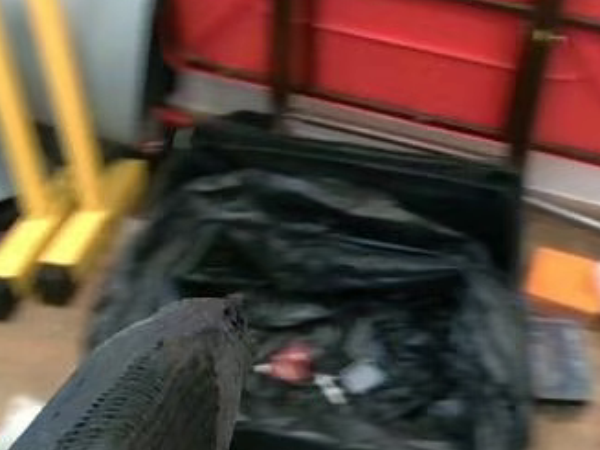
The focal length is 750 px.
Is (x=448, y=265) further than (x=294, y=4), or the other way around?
(x=294, y=4)

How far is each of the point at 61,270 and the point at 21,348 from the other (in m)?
0.12

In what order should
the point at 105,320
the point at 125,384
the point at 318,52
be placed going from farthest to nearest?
the point at 318,52
the point at 105,320
the point at 125,384

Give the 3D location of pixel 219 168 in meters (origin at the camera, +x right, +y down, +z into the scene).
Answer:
(-0.102, -0.073, 1.003)

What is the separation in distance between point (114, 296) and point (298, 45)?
525 millimetres

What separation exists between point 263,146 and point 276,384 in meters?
0.30

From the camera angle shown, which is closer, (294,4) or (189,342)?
(189,342)

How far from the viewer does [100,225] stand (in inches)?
49.51

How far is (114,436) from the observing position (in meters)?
0.07

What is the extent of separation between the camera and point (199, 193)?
38.64 inches

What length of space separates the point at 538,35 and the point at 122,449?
1.03 meters

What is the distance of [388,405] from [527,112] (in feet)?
1.54

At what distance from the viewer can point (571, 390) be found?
99.9 cm

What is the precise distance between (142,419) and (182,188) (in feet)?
3.01

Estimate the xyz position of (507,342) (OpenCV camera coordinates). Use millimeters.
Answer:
(229, 130, 800)

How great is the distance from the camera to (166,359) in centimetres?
8.2

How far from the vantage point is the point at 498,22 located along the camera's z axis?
106.9 cm

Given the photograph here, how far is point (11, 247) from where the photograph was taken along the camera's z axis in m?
1.20

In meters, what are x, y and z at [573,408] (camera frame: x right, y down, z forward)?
(0.390, 0.262, 1.019)

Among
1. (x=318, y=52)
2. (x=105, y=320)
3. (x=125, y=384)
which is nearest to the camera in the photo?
(x=125, y=384)

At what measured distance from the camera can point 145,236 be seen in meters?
0.91

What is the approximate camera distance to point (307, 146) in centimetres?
97.3
